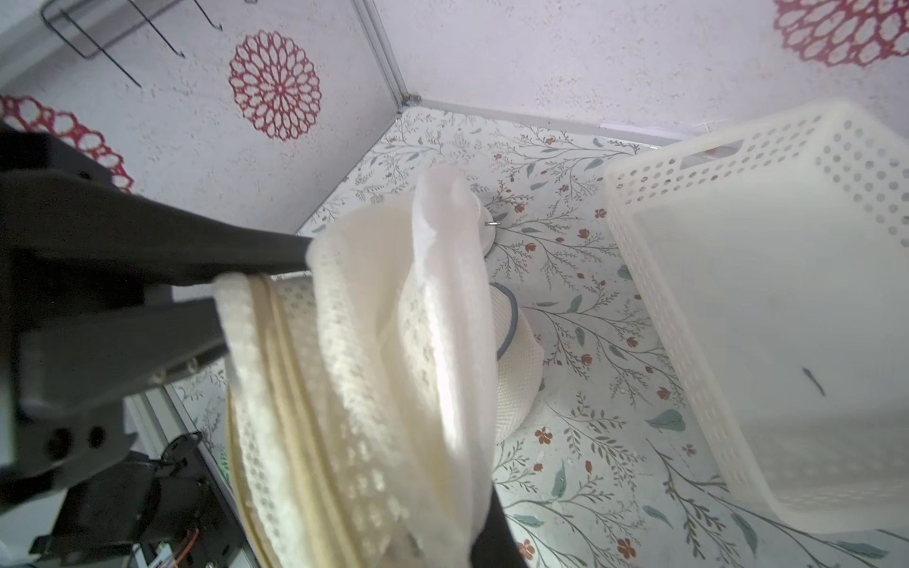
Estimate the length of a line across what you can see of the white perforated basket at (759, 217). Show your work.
Real span ≈ 36.8 cm
Opposite edges: (757, 120), (757, 504)
Span in pixels = 504 - 120 = 384 px
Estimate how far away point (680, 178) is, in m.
0.405
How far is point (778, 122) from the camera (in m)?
0.357
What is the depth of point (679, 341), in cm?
30.4
